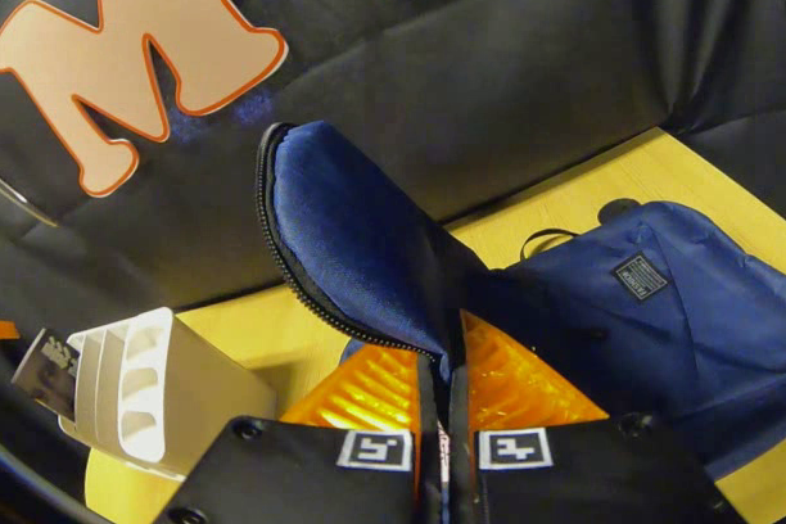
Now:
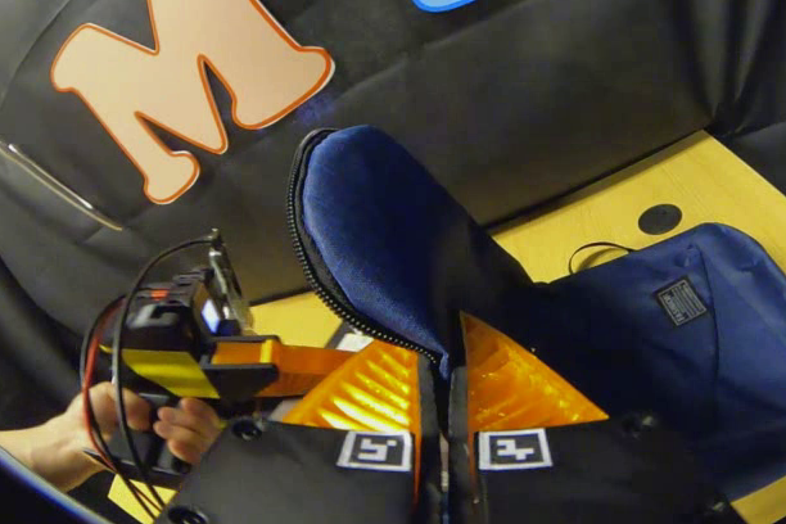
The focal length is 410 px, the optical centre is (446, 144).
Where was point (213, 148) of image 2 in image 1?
[154, 136]
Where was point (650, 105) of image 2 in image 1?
[607, 100]
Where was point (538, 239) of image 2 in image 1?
[495, 232]
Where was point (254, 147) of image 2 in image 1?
[198, 135]
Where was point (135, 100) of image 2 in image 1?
[74, 82]
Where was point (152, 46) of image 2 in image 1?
[95, 24]
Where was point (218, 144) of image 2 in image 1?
[160, 131]
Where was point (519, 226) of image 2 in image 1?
[476, 221]
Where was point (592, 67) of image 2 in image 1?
[552, 59]
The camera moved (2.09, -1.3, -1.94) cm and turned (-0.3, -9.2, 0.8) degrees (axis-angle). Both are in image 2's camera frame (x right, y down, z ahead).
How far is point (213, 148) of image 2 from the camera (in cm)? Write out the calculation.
Match in image 1: (154, 136)
Lens distortion: too large to triangulate
Estimated depth ≈ 47.2 cm
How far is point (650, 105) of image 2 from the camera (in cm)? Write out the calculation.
Match in image 1: (607, 100)
Lens distortion: too large to triangulate
Estimated depth ≈ 46.2 cm
